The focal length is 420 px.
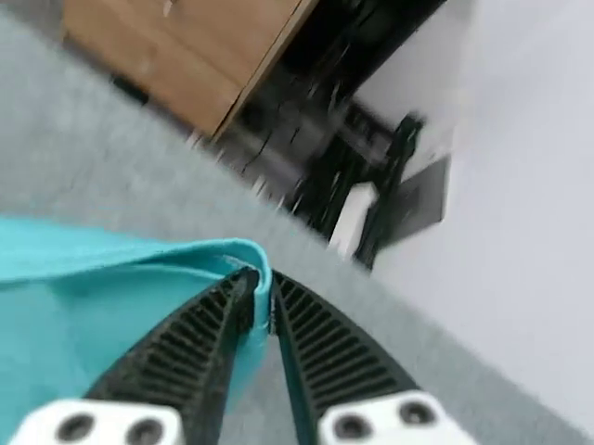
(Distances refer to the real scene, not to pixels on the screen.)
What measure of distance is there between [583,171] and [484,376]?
44.8cm

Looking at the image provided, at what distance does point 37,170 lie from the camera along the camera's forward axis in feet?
0.950

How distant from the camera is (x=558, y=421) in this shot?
44.3 centimetres

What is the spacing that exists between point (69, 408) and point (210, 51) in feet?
3.031

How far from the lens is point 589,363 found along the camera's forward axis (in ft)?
1.695

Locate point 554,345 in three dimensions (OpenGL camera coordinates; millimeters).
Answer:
(353, -173, -569)

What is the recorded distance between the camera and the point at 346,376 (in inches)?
3.48

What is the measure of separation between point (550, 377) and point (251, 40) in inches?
29.99

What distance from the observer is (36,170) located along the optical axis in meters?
0.289

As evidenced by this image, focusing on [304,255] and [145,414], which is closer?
[145,414]

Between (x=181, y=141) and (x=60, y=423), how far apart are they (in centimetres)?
30.7

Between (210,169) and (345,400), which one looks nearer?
(345,400)

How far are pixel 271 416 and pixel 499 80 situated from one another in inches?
39.61

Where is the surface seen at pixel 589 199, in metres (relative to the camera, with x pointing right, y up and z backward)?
(0.452, 0.027, -0.641)

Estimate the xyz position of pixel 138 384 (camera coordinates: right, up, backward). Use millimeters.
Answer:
(-31, -34, -85)

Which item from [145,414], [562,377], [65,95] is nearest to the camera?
[145,414]

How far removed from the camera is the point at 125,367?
3.49 inches

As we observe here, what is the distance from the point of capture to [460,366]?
408mm

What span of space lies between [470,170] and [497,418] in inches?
25.60

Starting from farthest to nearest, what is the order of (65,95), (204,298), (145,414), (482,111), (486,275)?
(482,111) → (486,275) → (65,95) → (204,298) → (145,414)

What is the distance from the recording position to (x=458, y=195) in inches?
36.72

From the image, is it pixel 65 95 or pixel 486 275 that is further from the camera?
pixel 486 275

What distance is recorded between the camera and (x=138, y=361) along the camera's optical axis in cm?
9.0
